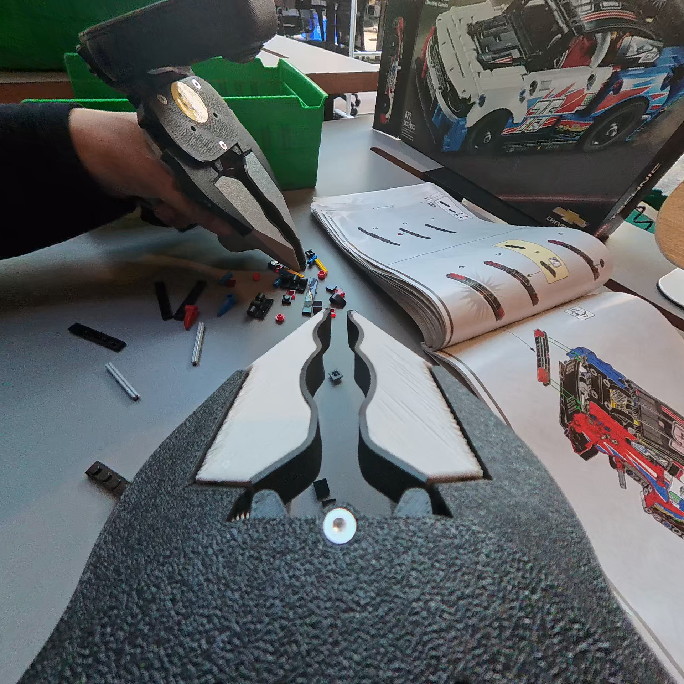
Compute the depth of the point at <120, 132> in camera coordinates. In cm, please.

20.6 cm

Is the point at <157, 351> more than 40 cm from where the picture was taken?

no

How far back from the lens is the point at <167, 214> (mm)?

250 mm

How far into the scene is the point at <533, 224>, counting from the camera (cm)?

38.2 cm

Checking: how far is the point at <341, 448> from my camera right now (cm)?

18.4 cm

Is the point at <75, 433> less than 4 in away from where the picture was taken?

no

